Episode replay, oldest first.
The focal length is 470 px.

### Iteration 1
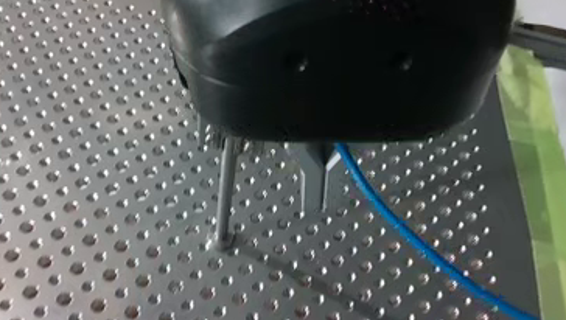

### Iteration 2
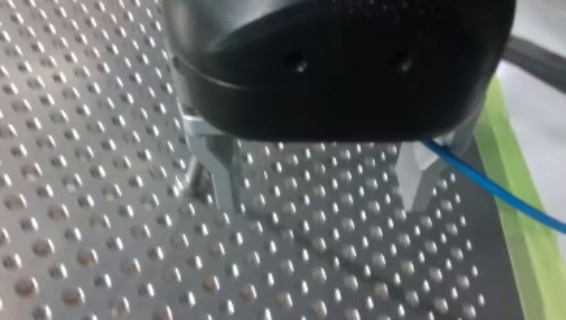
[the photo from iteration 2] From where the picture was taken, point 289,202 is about 29.2 cm away.
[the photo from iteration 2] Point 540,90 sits 50.4 cm from the camera.

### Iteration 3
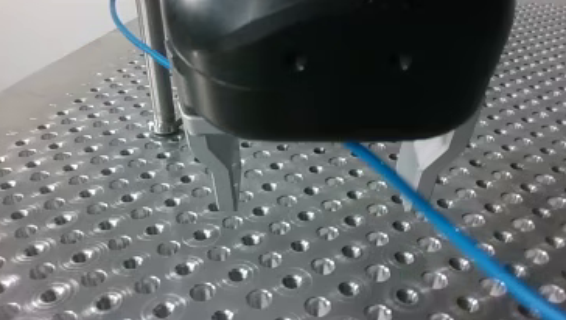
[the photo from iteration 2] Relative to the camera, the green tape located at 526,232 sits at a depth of 35.3 cm.
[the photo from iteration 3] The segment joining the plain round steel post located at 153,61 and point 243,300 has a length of 14.5 cm.
